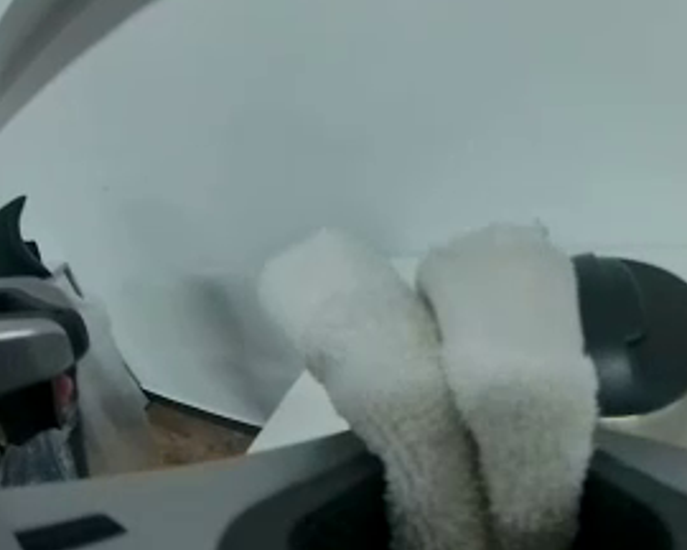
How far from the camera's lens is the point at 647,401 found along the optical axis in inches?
4.17

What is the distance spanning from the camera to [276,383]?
1.202 meters

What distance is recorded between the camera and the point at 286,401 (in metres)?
0.482

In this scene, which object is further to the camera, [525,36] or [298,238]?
[298,238]

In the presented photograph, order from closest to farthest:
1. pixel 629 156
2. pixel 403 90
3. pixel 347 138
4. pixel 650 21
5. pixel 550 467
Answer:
pixel 550 467 → pixel 650 21 → pixel 629 156 → pixel 403 90 → pixel 347 138

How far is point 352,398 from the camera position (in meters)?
0.080

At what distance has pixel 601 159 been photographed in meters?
0.417

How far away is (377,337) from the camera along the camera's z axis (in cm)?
8.1

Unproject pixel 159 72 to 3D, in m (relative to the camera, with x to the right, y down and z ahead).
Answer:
(-0.406, -0.395, 0.757)

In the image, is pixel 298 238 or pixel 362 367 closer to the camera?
pixel 362 367

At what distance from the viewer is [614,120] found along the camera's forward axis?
0.381 m

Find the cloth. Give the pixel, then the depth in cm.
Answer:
[497, 327], 7.1 cm

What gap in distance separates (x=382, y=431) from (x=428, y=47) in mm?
520

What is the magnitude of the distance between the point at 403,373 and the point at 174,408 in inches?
79.83

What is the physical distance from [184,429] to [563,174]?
180.1 cm

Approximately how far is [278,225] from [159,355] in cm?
106.1

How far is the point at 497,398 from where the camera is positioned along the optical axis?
0.066 m

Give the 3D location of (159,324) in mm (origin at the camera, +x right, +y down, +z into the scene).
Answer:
(-648, 177, 1403)
